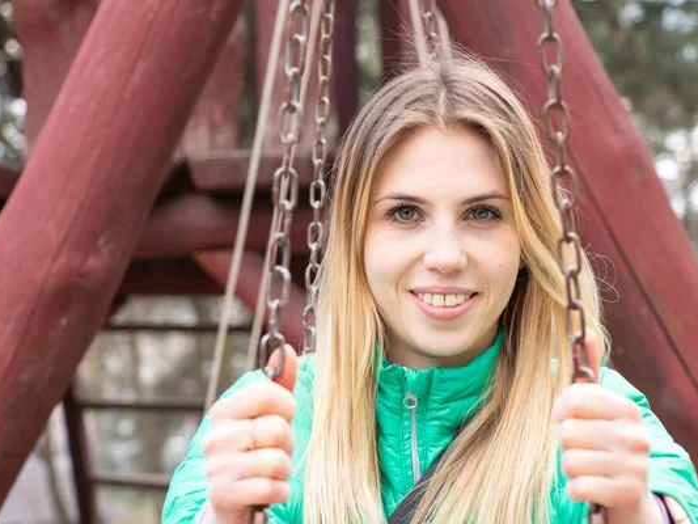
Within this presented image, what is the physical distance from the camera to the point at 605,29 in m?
5.57

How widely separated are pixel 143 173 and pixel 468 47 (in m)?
0.76

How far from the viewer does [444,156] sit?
1593 millimetres

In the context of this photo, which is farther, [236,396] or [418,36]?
[418,36]

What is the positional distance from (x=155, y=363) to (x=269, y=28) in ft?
25.3

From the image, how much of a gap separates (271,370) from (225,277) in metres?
1.92

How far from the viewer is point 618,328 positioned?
7.23ft

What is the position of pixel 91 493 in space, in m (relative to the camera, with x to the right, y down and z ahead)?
(-1.33, 1.20, 5.20)

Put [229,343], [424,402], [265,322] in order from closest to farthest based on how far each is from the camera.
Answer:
[424,402]
[265,322]
[229,343]

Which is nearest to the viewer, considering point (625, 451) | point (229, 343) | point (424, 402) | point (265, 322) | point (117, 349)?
point (625, 451)

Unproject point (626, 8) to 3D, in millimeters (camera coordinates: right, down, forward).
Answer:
(1639, -1496, 5916)

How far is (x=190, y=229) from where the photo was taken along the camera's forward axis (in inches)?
121

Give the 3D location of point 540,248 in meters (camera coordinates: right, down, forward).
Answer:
(0.31, -0.02, 1.61)

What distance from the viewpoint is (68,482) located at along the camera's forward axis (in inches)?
410

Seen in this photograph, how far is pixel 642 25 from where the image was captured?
19.2 feet

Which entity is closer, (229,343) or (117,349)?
(229,343)

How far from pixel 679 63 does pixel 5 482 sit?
491 cm

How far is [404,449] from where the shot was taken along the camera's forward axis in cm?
163

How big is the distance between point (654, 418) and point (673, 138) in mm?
7227

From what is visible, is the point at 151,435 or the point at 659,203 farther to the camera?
the point at 151,435

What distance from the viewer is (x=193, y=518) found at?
152 cm

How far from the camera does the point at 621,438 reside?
117 cm

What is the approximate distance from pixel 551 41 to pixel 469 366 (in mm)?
598
